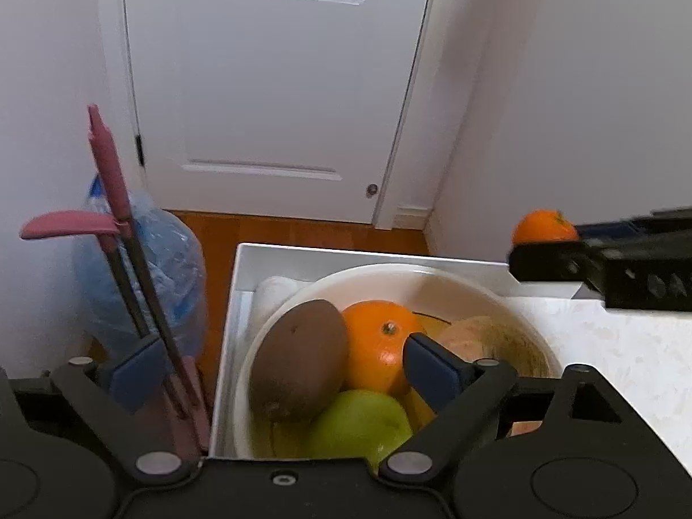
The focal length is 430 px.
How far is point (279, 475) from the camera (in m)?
0.06
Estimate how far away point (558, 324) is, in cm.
28.4
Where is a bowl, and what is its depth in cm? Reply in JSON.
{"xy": [425, 290], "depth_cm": 27.0}
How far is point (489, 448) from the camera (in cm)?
6.0
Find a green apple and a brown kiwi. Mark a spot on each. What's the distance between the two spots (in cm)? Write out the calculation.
Green apple: at (364, 424), depth ≈ 17.2 cm
Brown kiwi: at (301, 360), depth ≈ 18.6 cm
Offset in the image plane ≈ 3.8 cm
Depth offset = 18.6 − 17.2 = 1.4 cm
Total distance = √(offset in the image plane² + depth offset²) = √(3.8² + 1.4²) = 4.0 cm
